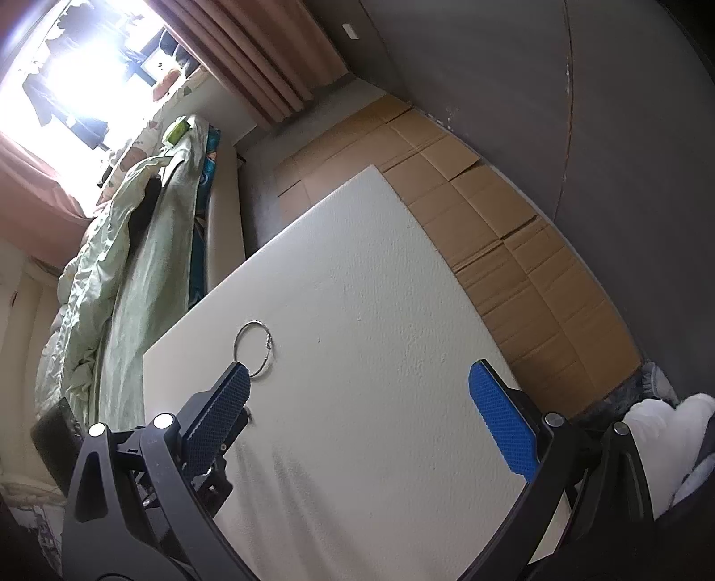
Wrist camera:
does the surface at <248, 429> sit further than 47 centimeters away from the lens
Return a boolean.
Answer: False
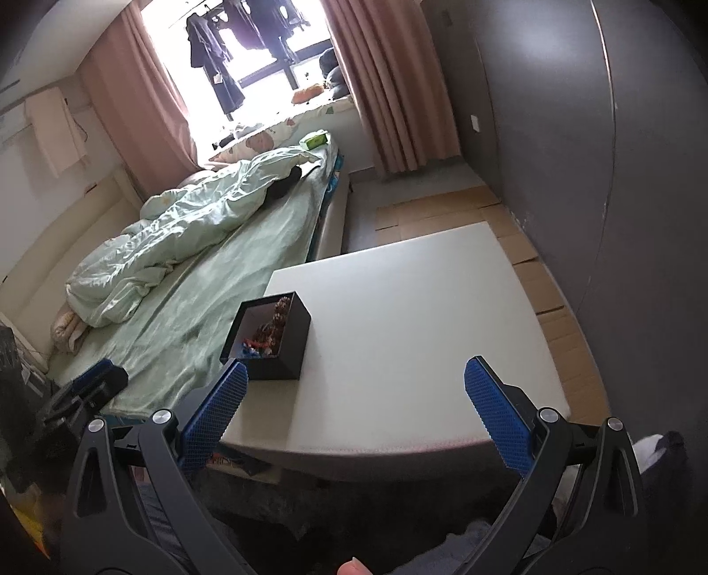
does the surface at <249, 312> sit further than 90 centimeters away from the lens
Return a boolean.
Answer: False
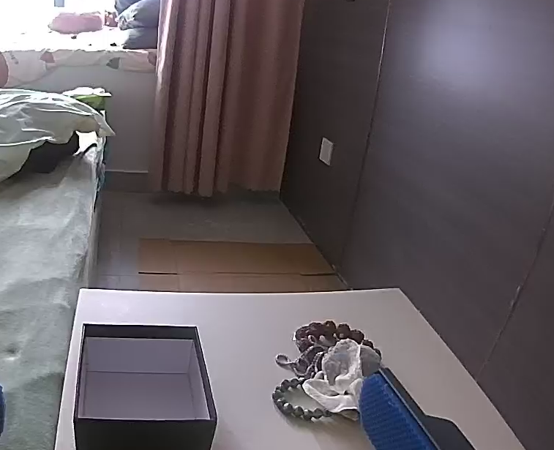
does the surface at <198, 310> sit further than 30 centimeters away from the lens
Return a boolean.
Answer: True
